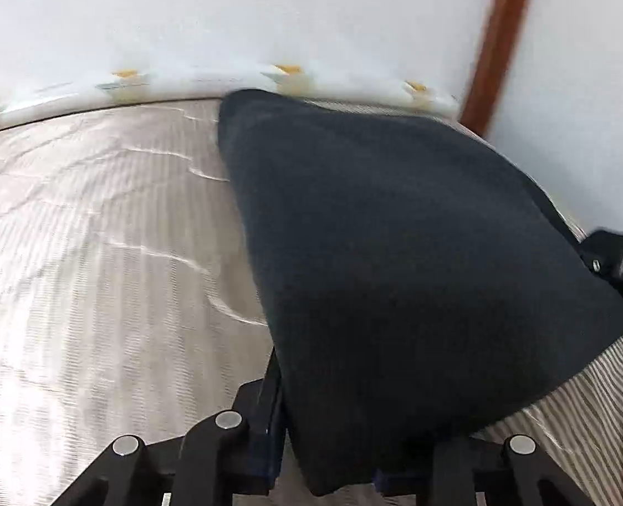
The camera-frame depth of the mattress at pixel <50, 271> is 17.8 centimeters.
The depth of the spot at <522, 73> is 52.7 centimeters.
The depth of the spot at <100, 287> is 17.9 centimeters.
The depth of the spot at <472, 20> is 51.2 centimeters.
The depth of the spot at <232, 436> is 6.9 centimeters.
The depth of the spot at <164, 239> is 22.0 centimeters.
